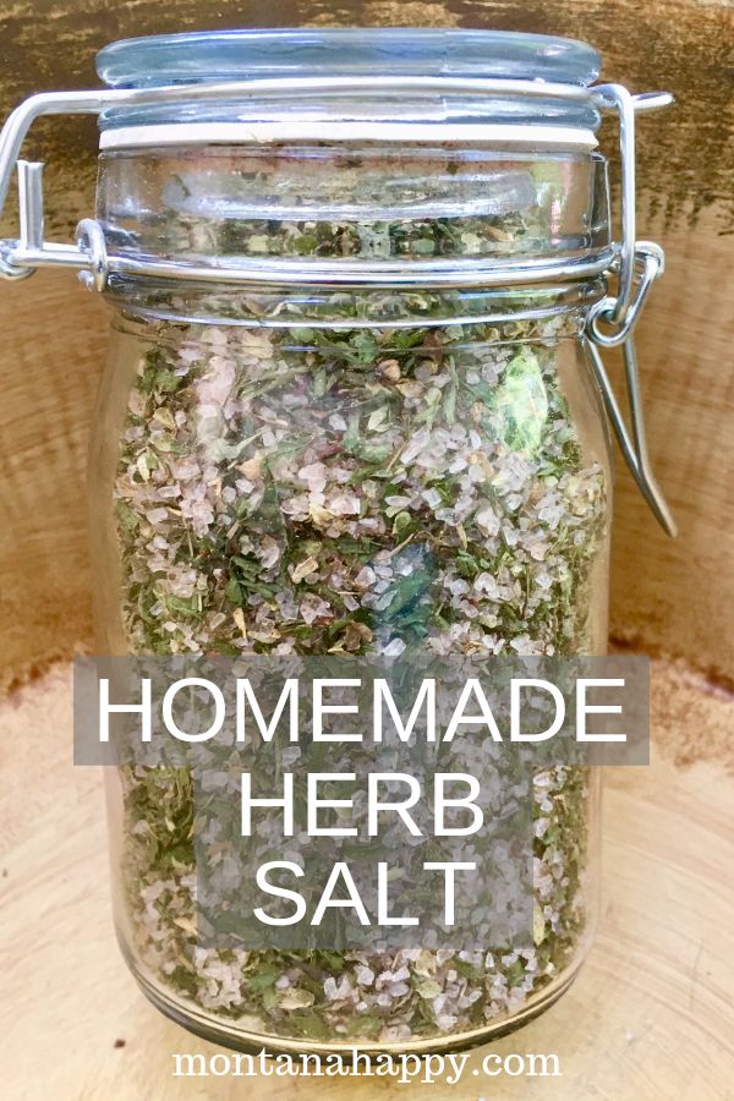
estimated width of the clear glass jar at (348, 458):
83 mm
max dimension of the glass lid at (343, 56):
78 mm
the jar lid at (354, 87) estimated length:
76 mm
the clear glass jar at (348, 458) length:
166 mm
